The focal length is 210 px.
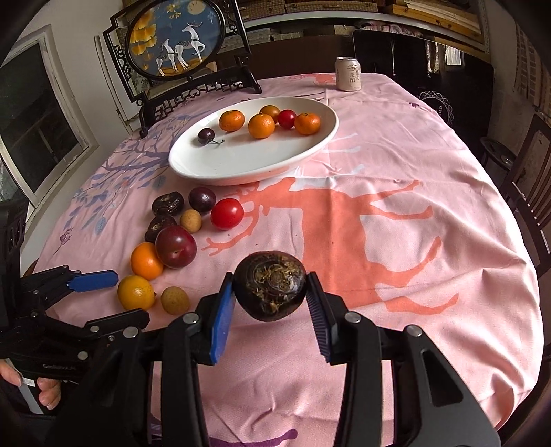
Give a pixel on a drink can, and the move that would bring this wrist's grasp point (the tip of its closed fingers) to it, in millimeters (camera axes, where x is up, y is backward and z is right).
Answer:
(348,73), offset (399, -259, 180)

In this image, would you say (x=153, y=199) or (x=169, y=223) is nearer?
(x=169, y=223)

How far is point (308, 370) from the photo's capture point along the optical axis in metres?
0.110

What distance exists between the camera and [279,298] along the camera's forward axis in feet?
0.333

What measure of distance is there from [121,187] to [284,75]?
110.7cm

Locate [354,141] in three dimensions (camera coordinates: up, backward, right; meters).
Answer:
(0.117, -0.265, 0.114)

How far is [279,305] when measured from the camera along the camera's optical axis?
0.101 m

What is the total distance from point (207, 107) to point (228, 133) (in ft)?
0.883

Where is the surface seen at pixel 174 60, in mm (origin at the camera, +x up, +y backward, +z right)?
(487, -432, -291)

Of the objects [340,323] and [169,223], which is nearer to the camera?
[340,323]

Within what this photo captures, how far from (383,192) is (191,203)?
0.667 ft

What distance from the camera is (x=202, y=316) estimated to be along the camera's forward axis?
0.261 feet

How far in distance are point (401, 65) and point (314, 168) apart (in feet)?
9.734

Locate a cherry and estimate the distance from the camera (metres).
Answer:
(206, 135), 0.315 metres

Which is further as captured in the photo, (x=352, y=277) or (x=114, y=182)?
(x=114, y=182)

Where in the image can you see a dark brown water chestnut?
[269, 284]

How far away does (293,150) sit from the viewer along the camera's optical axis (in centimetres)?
26.8

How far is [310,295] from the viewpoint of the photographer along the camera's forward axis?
0.345 feet

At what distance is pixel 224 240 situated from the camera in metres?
0.201

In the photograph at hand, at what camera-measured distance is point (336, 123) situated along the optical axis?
0.242 meters
